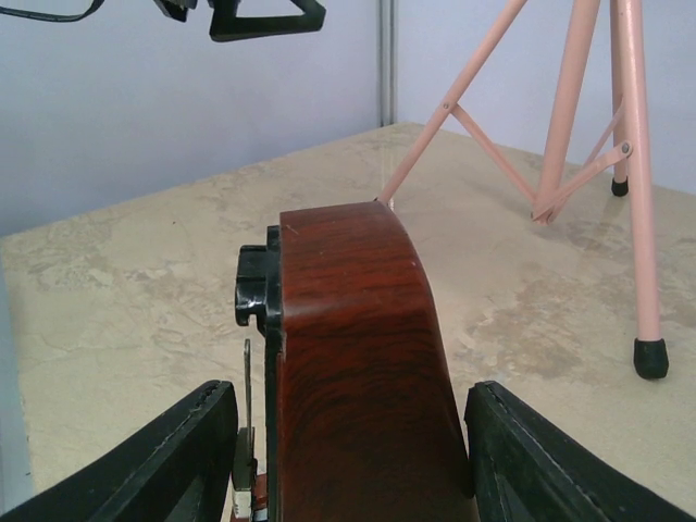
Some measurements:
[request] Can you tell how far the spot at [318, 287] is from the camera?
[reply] About 6.7 centimetres.
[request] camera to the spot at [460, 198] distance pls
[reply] Depth: 54.5 centimetres.
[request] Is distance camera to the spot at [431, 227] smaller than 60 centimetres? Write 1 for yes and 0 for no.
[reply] 1
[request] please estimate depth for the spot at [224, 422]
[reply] The camera is 8.9 centimetres from the spot at [224, 422].
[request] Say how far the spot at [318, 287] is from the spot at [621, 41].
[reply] About 32.8 centimetres, straight-line.
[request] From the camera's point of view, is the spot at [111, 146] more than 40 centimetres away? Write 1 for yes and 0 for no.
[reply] 1
